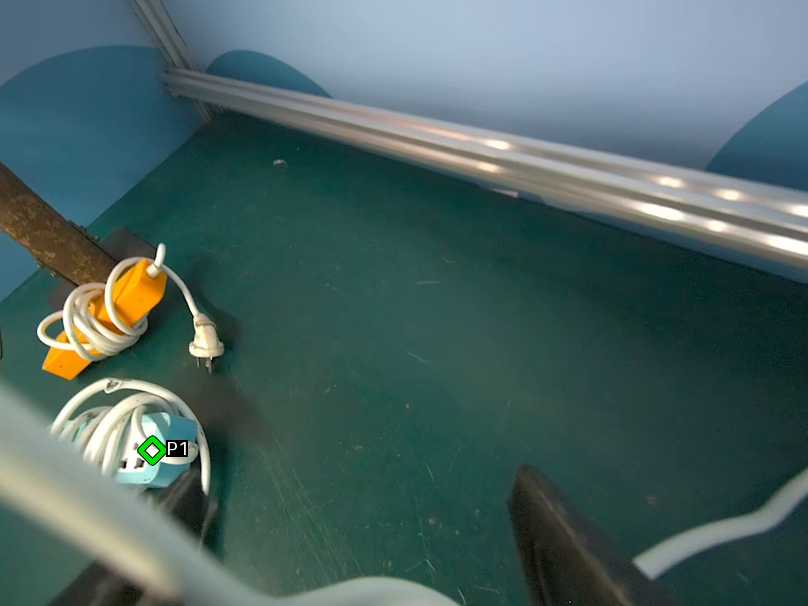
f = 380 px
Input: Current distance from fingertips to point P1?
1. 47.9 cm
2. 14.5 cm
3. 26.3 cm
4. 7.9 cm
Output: 3
